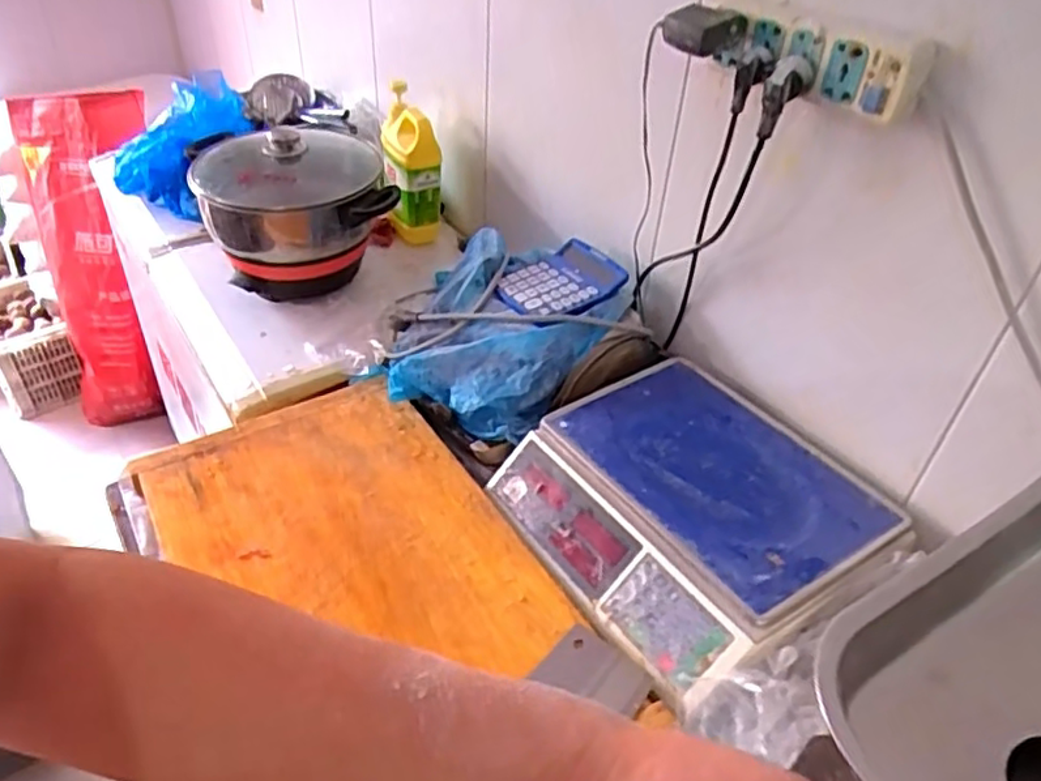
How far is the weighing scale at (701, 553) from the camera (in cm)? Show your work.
Edge pixels: (598, 391), (800, 631)
Actual size ≈ 33.9 cm
Size in the image = √((800 − 598)² + (631 − 391)²) = 314 px
Focal length ≈ 750 px
Depth = focal length × actual size ÷ size in the image = 750 × 33.9 ÷ 314 = 81.0 cm
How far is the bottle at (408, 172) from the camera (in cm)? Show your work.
Edge pixels: (401, 80), (421, 245)
Actual size ≈ 28.8 cm
Size in the image = √((421 − 401)² + (245 − 80)²) = 166 px
Depth = focal length × actual size ÷ size in the image = 750 × 28.8 ÷ 166 = 130.1 cm
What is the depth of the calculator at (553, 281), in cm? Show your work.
Edge pixels: (508, 307), (611, 258)
Actual size ≈ 15.0 cm
Size in the image = √((611 − 508)² + (307 − 258)²) = 114 px
Depth = focal length × actual size ÷ size in the image = 750 × 15.0 ÷ 114 = 98.7 cm
